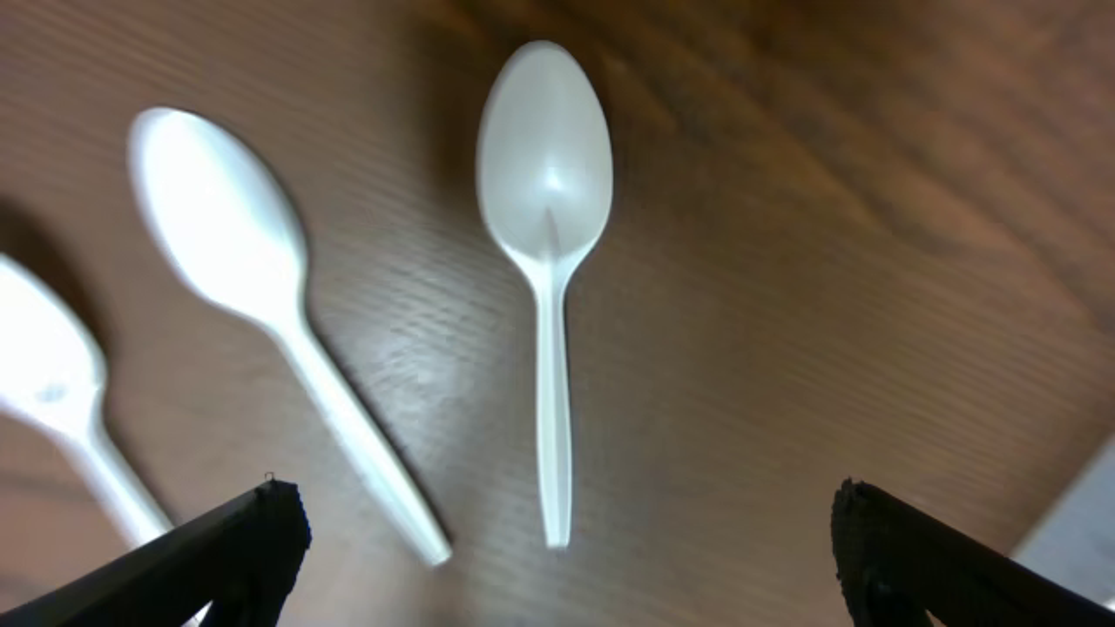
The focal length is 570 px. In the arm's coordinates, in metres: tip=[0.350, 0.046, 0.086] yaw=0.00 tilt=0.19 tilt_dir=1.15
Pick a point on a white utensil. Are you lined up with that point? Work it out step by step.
White utensil: pixel (53, 363)
Where the gripper would land: (535, 343)
Error right in the image: about -0.147 m
Error up in the image: about -0.004 m
Image right, in the arm's axes = (cos(yaw), sin(yaw)) = (cos(0.00), sin(0.00)) = (1.000, 0.000)
Image up, in the arm's axes = (-sin(yaw), cos(yaw)) = (0.000, 1.000)
Move = error right * image right + error up * image up = -0.147 * (1.000, 0.000) + (-0.004) * (0.000, 1.000) = (-0.147, -0.004) m
Target = tip + move = (0.350, 0.046) + (-0.147, -0.004) = (0.203, 0.042) m
Distance to move = sqrt((-0.147)^2 + (-0.004)^2) = 0.147 m
Lined up (within 0.02 m)? 0.147 >= 0.02, so no
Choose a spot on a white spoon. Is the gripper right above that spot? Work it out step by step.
White spoon: pixel (544, 155)
Where the gripper would land: (535, 343)
Error right in the image: about 0.003 m
Error up in the image: about 0.058 m
Image right, in the arm's axes = (cos(yaw), sin(yaw)) = (cos(0.00), sin(0.00)) = (1.000, 0.000)
Image up, in the arm's axes = (-sin(yaw), cos(yaw)) = (0.000, 1.000)
Move = error right * image right + error up * image up = 0.003 * (1.000, 0.000) + 0.058 * (0.000, 1.000) = (0.003, 0.058) m
Target = tip + move = (0.350, 0.046) + (0.003, 0.058) = (0.353, 0.104) m
Distance to move = sqrt(0.003^2 + 0.058^2) = 0.058 m
Lined up (within 0.02 m)? 0.058 >= 0.02, so no
